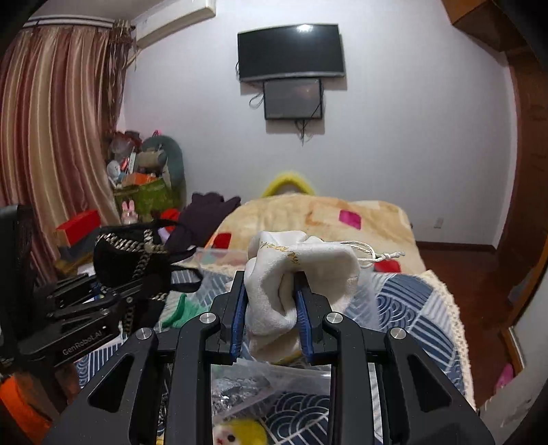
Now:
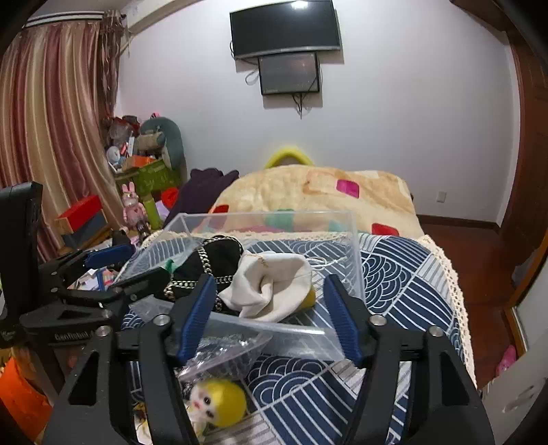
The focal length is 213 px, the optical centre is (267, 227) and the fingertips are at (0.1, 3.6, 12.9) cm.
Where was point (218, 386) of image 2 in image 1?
[240, 424]
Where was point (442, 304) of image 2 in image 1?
[444, 340]
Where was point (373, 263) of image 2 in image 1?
[380, 302]
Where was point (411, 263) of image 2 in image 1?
[416, 302]
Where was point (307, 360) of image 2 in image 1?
[322, 396]
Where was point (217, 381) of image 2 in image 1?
[239, 420]
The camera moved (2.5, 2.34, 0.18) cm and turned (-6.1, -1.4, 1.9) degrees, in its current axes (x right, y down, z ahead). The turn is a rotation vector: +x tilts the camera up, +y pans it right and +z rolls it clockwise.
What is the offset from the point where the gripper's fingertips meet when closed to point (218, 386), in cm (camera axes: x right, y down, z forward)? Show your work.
Same point in image 1: (240, 424)
Lens distortion: too large to triangulate
Depth by eye ≈ 12.5 cm
Right of the camera ≈ -3.7 cm
Down from the camera ≈ 12.1 cm
From the fingertips = (right, down, depth) − fingertips = (-3.7, 12.1, 12.5) − (0.1, 3.6, 12.9) = (-3.8, 8.5, -0.4) cm
Is that point where the fingertips would close? no
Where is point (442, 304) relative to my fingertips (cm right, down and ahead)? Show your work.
Same point in image 1: (444, 340)
Lens distortion: too large to triangulate
Depth by eye ≈ 16.1 cm
Right of the camera ≈ 19.1 cm
Down from the camera ≈ 8.5 cm
From the fingertips = (right, down, depth) − fingertips = (19.1, 8.5, 16.1) − (0.1, 3.6, 12.9) = (19.0, 4.9, 3.2) cm
Is that point where the fingertips would close? no
